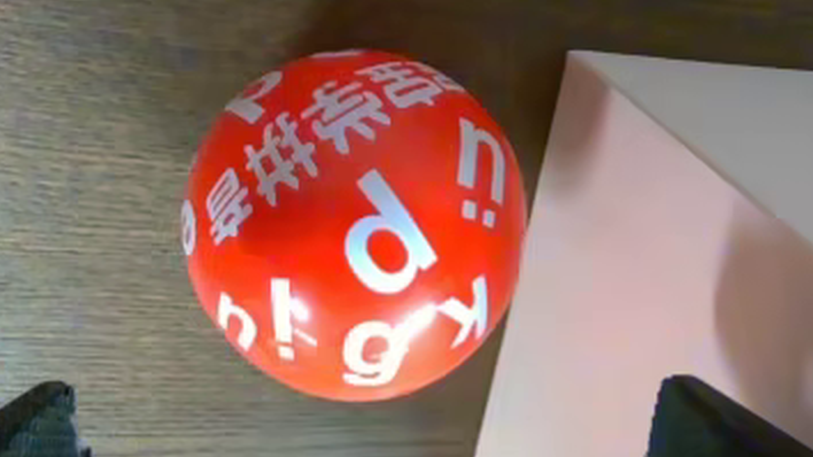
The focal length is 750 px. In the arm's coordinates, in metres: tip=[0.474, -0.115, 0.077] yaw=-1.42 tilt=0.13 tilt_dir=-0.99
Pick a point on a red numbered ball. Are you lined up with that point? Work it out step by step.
Red numbered ball: at (354, 203)
Going straight down, the gripper lands at: (353, 330)
Offset right in the picture ≈ 0.001 m
Offset up in the picture ≈ 0.018 m
Picture right, in the arm's axes = (cos(yaw), sin(yaw)) = (cos(-1.42), sin(-1.42)) = (0.150, -0.989)
Picture up, in the arm's axes = (-sin(yaw), cos(yaw)) = (0.989, 0.150)
Move = offset right × picture right + offset up × picture up = 0.001 × (0.150, -0.989) + 0.018 × (0.989, 0.150) = (0.018, 0.002) m
New position = tip + move = (0.474, -0.115) + (0.018, 0.002) = (0.492, -0.113) m
Length of the move = √(0.018² + 0.002²) = 0.018 m
Lined up (within 0.02 m)? 0.018 < 0.02, so yes
